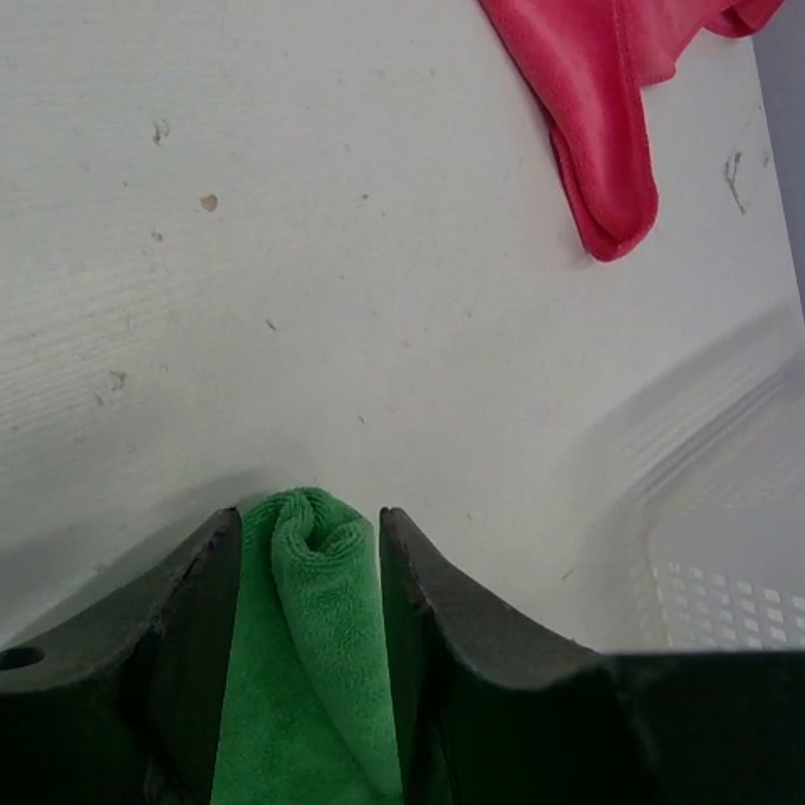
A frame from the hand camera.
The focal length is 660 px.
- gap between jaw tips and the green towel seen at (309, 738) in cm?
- It's 12.5 cm.
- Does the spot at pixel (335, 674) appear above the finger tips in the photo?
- No.
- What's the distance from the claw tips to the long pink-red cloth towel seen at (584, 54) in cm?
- Around 31.1 cm to the long pink-red cloth towel seen at (584, 54).
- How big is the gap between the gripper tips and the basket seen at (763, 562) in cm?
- It measures 27.4 cm.
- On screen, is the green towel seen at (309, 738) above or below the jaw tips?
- In the 2D image, the green towel seen at (309, 738) is below the jaw tips.
